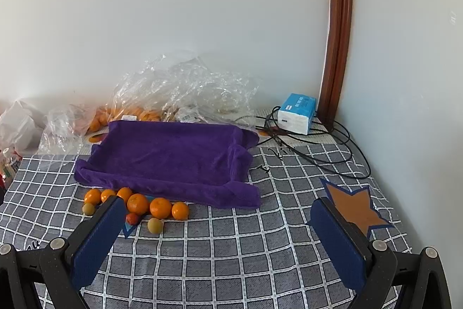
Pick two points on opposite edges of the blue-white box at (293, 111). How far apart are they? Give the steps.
Real span ≈ 9.5 cm
Edges: (279, 108), (313, 117)
Span in pixels = √((313 - 279)² + (117 - 108)²) = 35 px
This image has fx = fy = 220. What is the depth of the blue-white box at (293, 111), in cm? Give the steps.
Distance from the camera = focal length · real span / span in pixels = 220 · 9.5 / 35 = 59.7 cm
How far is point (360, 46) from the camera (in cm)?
48.8
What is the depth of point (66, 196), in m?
0.376
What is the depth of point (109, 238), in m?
0.086
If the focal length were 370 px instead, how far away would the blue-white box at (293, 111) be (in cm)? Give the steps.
Distance from the camera = focal length · real span / span in pixels = 370 · 9.5 / 35 = 100.4 cm
